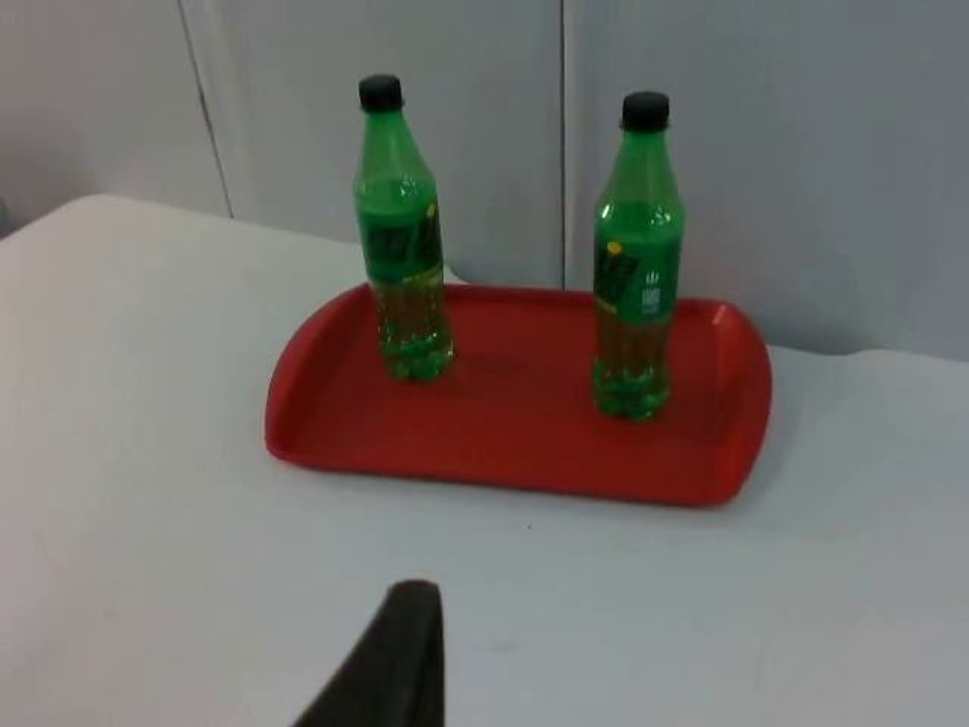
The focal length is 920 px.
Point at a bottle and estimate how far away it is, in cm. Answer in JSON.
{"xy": [395, 188], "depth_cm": 66.3}
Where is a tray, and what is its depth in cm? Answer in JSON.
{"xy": [509, 417], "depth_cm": 71.5}
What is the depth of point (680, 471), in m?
0.653
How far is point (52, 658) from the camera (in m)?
0.568
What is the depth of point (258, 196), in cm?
99.5
